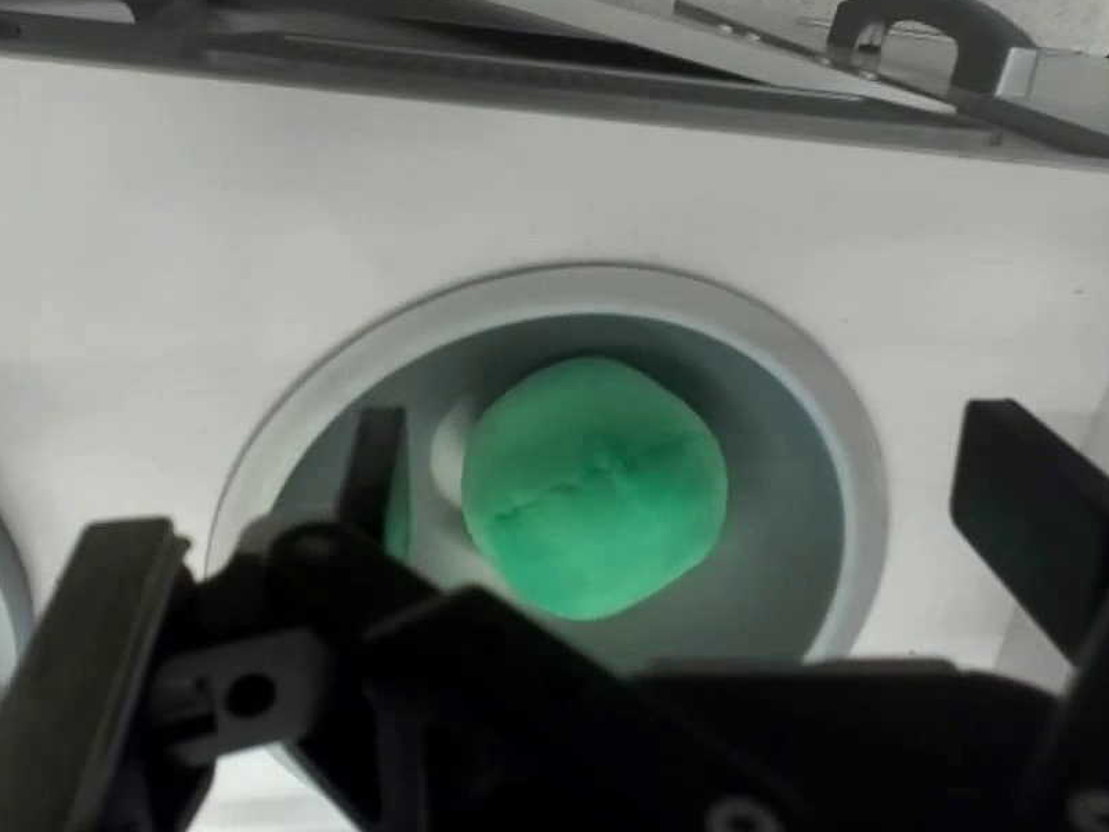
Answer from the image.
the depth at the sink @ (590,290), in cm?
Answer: Around 20.8 centimetres.
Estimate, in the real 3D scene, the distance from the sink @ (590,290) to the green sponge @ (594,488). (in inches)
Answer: Estimated: 1.6 inches.
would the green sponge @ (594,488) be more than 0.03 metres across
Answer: Yes
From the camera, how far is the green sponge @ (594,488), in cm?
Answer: Around 20.9 centimetres.
